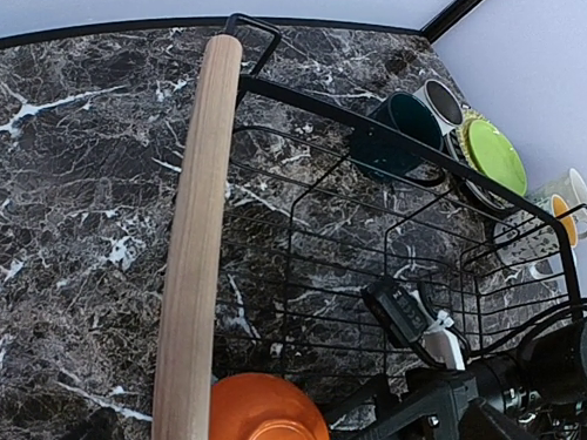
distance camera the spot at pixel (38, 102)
31.1 centimetres

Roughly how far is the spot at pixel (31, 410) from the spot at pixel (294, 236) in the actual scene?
28.7 centimetres

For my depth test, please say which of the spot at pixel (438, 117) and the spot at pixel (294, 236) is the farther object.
The spot at pixel (438, 117)

